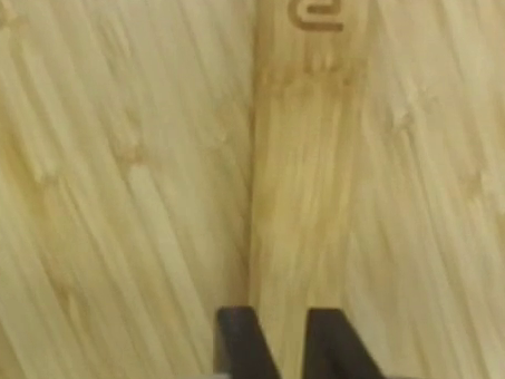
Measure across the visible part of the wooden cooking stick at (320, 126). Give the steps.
Actual size ~ 2.4 cm
Opposite edges: (253, 123), (358, 128)
Apparent size = sqrt((358 - 253)**2 + (128 - 123)**2) = 105 px
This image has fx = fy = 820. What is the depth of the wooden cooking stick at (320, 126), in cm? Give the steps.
Depth = focal length * actual size / apparent size = 820 * 2.4 / 105 = 18.7 cm
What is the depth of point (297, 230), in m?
0.20
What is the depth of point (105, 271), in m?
0.21
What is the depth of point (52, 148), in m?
0.20
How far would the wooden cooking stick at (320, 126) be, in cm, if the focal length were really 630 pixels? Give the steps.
Depth = focal length * actual size / apparent size = 630 * 2.4 / 105 = 14.4 cm
